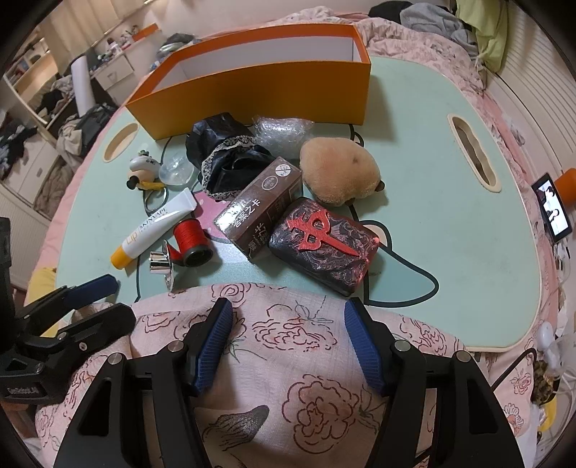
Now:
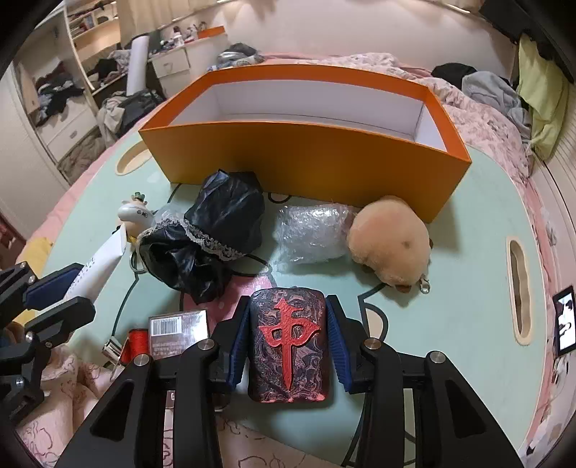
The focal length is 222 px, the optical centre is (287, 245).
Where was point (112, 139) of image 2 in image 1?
[77, 162]
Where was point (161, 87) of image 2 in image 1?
[111, 97]
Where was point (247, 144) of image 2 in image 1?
[222, 87]
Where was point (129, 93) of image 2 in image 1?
[81, 113]
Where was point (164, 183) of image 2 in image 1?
[153, 147]
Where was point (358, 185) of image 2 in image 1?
[310, 97]
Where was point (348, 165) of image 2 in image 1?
[298, 83]
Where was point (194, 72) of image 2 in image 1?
[139, 73]
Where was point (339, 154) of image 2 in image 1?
[289, 76]
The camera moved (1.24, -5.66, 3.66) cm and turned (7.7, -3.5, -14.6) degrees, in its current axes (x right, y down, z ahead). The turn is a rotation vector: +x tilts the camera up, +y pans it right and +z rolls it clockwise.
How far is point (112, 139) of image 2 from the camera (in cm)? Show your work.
In image 1: (77, 162)
Lens distortion: too large to triangulate
Estimated depth ≈ 119.1 cm
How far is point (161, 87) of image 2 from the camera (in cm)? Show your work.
In image 1: (111, 97)
Lens distortion: too large to triangulate
Estimated depth ≈ 113.9 cm
